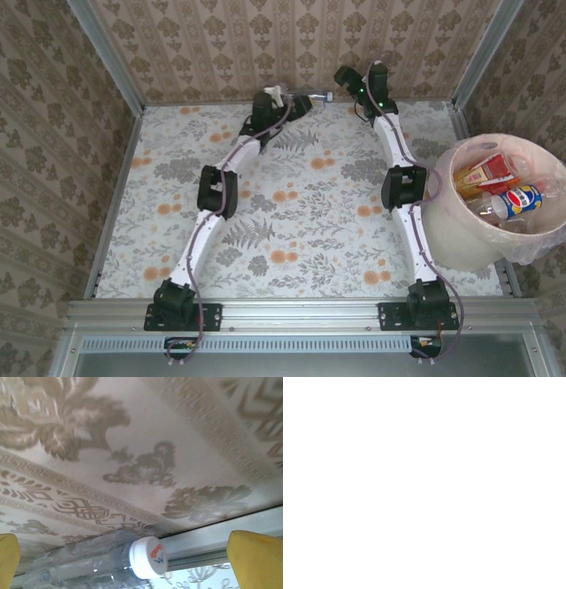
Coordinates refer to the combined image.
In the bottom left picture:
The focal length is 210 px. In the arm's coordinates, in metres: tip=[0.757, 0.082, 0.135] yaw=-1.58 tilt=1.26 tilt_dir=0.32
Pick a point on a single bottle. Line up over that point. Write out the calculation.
Single bottle: at (82, 561)
Where the gripper would land: (226, 573)
Error right in the image ≈ -0.127 m
Error up in the image ≈ 0.027 m
Image right, in the arm's axes = (cos(yaw), sin(yaw)) = (cos(-1.58), sin(-1.58)) = (-0.009, -1.000)
Image up, in the arm's axes = (-sin(yaw), cos(yaw)) = (1.000, -0.009)
Move = error right × image right + error up × image up = -0.127 × (-0.009, -1.000) + 0.027 × (1.000, -0.009) = (0.028, 0.127) m
Goal = tip + move = (0.757, 0.082) + (0.028, 0.127) = (0.785, 0.209) m
Length of the move = √(0.028² + 0.127²) = 0.130 m
Lined up already (within 0.02 m)? 0.130 ≥ 0.02, so no
